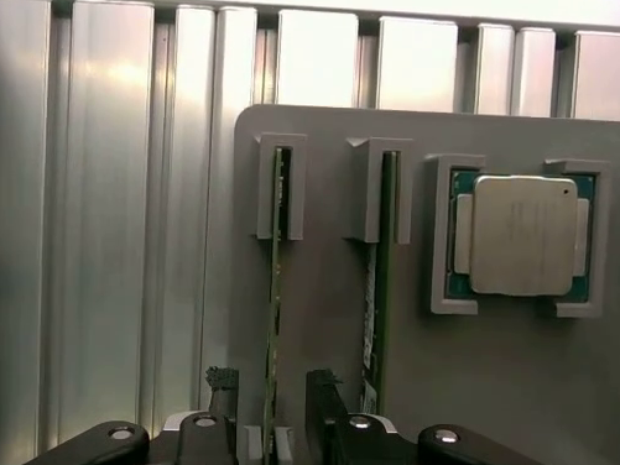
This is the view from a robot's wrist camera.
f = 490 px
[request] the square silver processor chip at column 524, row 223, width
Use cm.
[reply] 3.8 cm.
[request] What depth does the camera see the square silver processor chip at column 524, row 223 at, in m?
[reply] 0.174 m.
